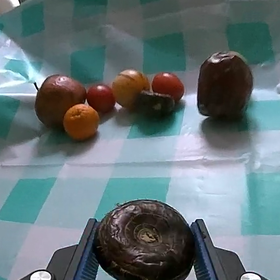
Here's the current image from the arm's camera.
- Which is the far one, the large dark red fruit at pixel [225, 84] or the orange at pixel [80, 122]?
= orange
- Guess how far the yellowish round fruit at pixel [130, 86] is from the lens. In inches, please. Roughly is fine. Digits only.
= 12
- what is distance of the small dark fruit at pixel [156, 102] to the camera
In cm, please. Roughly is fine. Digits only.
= 28
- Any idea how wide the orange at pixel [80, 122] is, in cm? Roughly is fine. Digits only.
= 4
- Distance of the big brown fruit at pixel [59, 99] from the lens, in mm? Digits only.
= 298
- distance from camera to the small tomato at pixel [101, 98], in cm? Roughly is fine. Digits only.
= 32
